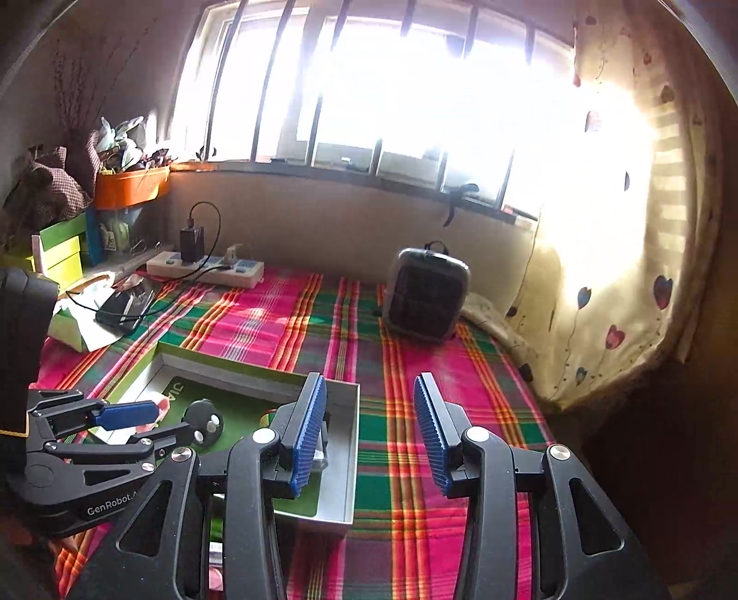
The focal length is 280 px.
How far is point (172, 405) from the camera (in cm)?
23.3
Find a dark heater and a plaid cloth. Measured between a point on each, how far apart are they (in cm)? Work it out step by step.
Dark heater: pixel (429, 284), depth ≈ 39.9 cm
Plaid cloth: pixel (298, 321), depth ≈ 42.0 cm
Offset across the image ≈ 20.0 cm
Depth offset = 42.0 - 39.9 = 2.1 cm
Distance = √(offset across the image² + depth offset²) = √(20.0² + 2.1²) = 20.1 cm
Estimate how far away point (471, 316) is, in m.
0.527
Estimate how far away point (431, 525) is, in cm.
18.5
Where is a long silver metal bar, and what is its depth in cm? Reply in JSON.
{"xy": [308, 161], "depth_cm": 53.8}
